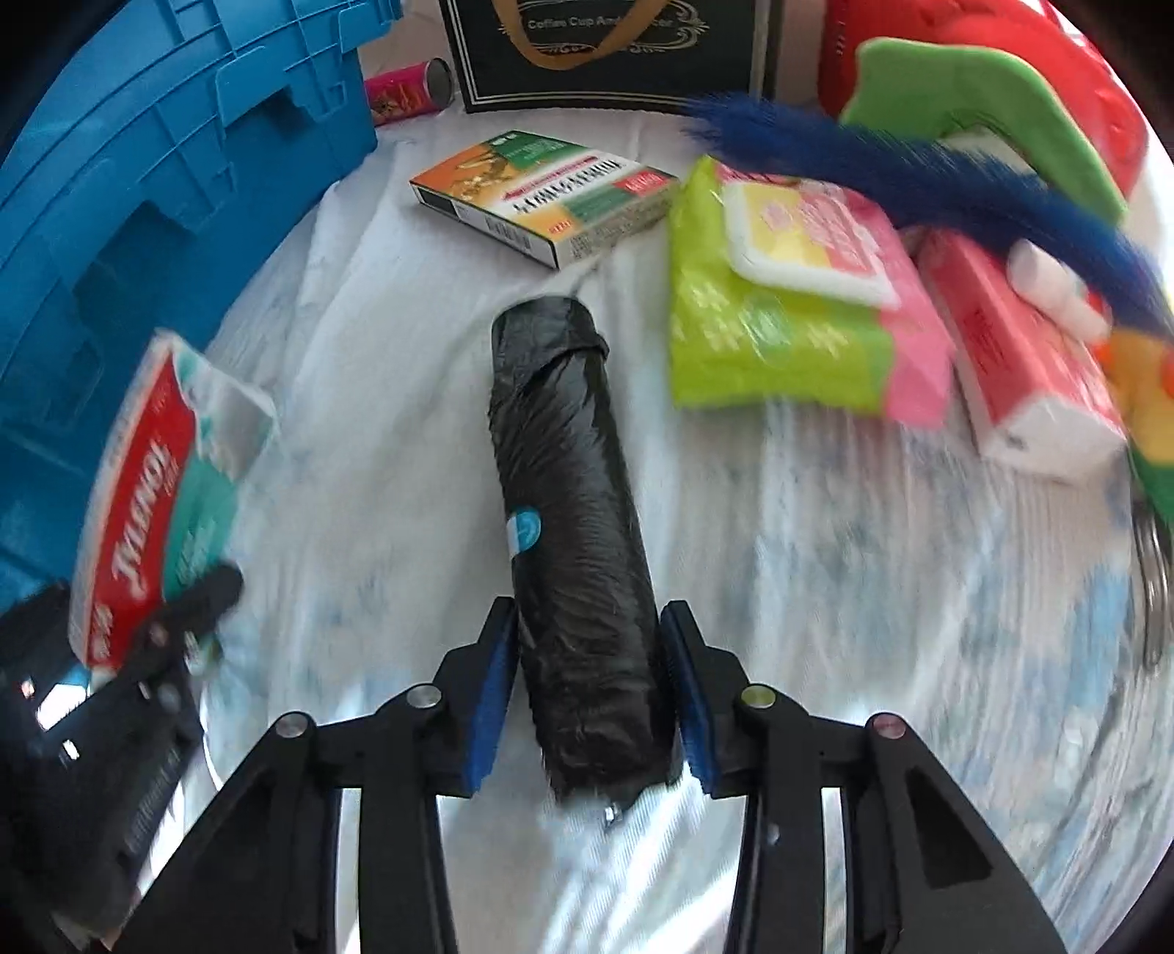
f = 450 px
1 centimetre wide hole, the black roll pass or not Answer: nope
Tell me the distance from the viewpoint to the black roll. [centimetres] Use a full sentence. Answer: The distance between the lens and the black roll is 9.4 centimetres.
